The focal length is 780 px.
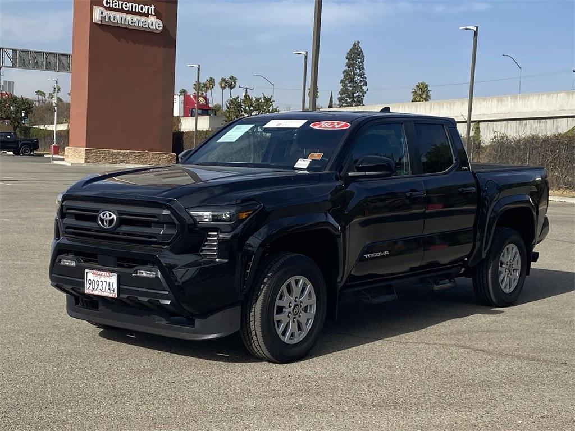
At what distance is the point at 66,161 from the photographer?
159ft

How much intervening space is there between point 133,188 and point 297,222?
3.99 feet

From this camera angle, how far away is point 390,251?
666cm

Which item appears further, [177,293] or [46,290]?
[46,290]

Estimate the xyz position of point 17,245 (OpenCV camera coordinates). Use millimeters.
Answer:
(-3958, 441, 11375)

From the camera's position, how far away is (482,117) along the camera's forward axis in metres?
44.6

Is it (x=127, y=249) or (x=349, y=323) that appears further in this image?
(x=349, y=323)

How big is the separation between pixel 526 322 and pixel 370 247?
80.9 inches

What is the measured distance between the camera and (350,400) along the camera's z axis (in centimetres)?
492

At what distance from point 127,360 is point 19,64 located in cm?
7391

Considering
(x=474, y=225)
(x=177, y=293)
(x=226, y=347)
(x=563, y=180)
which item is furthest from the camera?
(x=563, y=180)

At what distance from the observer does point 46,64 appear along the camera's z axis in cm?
7350

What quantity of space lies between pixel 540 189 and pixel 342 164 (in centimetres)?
330

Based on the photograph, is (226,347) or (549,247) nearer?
(226,347)

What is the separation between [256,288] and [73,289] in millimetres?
1377

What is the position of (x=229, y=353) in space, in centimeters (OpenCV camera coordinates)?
(-45, 107, 599)

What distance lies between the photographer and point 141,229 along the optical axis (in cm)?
534

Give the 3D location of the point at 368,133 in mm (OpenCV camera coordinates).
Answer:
(711, -716, 6793)

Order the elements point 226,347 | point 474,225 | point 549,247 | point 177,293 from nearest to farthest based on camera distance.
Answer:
point 177,293
point 226,347
point 474,225
point 549,247

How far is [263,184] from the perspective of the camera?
18.8 feet

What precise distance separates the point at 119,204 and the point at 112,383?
4.07ft

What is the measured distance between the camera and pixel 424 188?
7035mm

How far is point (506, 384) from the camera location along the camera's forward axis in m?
5.41
